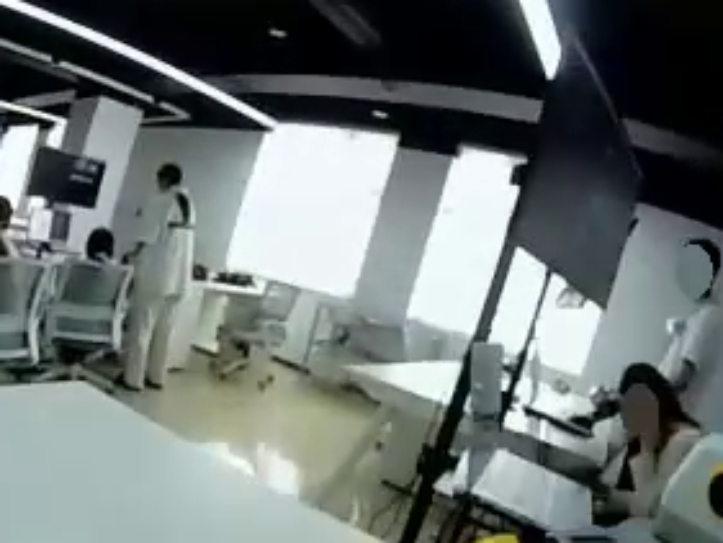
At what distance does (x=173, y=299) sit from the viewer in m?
3.795

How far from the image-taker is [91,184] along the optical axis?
3.572m

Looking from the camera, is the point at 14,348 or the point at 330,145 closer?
the point at 14,348

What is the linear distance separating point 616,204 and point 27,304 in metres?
2.618

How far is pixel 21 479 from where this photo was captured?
2.171 feet

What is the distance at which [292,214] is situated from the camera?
19.689ft

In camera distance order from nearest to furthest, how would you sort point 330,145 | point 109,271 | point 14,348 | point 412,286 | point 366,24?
point 14,348
point 109,271
point 366,24
point 412,286
point 330,145

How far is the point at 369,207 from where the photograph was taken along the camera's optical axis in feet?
18.692

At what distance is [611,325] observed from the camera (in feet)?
14.593

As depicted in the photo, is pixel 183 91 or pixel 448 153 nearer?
pixel 448 153

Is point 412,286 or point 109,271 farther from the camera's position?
point 412,286

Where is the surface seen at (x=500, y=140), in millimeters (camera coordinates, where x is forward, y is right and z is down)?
(5174, 1329, -1338)

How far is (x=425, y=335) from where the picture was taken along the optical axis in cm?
493.5

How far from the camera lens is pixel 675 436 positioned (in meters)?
1.556

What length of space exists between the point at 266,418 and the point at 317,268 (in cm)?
217.0

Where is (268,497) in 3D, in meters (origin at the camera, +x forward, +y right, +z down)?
(0.872, -0.165, 0.384)

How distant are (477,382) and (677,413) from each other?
1.160 metres

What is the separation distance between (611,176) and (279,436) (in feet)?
10.080

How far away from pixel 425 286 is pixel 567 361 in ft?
5.049

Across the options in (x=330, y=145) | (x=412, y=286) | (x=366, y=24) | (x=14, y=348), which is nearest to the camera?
(x=14, y=348)

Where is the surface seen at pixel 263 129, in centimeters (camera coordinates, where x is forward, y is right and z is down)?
(621.3, -113.6, -169.5)

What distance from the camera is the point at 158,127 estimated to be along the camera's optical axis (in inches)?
267.64

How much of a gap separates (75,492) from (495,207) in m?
4.927
